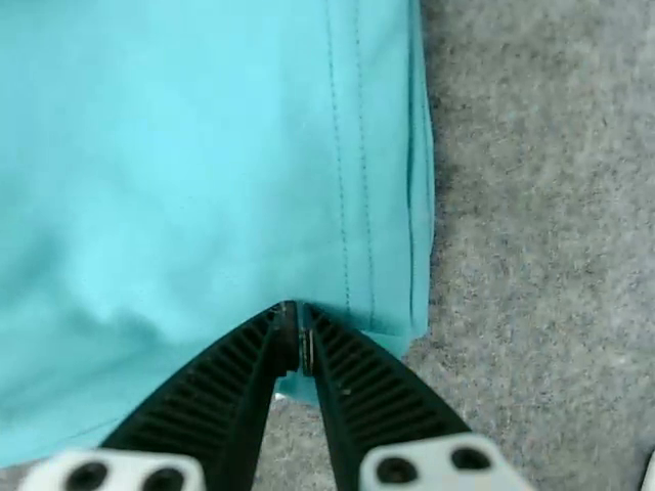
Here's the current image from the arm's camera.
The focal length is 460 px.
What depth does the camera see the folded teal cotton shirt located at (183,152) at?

13.8 centimeters

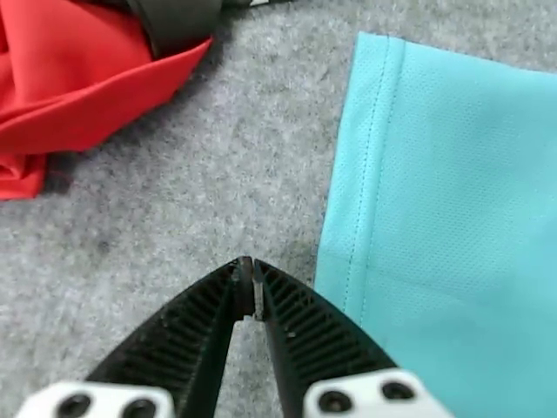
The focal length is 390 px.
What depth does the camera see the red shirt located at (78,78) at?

13.0 centimeters

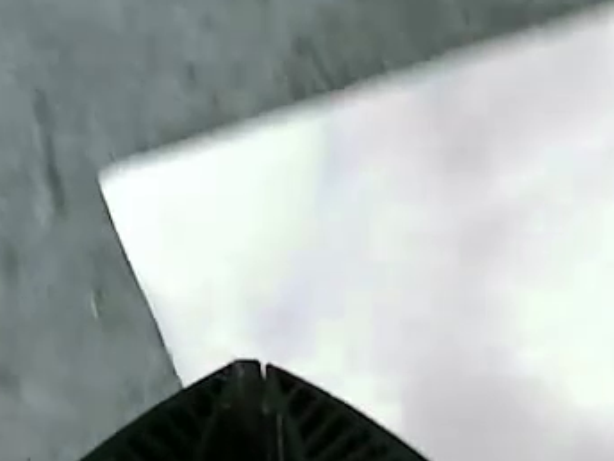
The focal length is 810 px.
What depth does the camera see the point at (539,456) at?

23.5 centimeters

